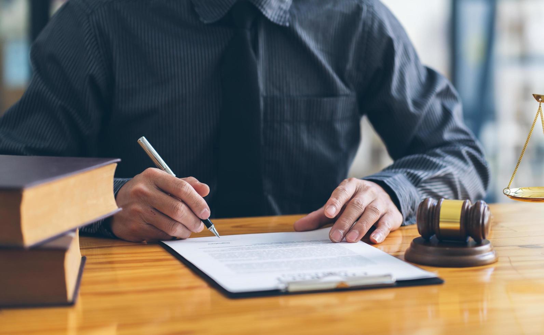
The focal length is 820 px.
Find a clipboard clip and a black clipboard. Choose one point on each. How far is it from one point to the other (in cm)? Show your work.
Clipboard clip: at (339, 284), depth ≈ 77.2 cm
Black clipboard: at (287, 291), depth ≈ 75.5 cm
Difference in the image plane ≈ 4.9 cm
Depth difference = 77.2 - 75.5 = 1.7 cm
Straight-line distance = √(difference in the image plane² + depth difference²) = √(4.9² + 1.7²) = 5.2 cm
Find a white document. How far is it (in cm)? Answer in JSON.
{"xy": [287, 260], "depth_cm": 84.0}
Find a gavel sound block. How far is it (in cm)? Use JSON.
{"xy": [452, 233], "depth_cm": 84.1}
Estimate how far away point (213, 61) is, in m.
1.281
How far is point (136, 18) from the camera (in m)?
1.280
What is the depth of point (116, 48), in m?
1.267
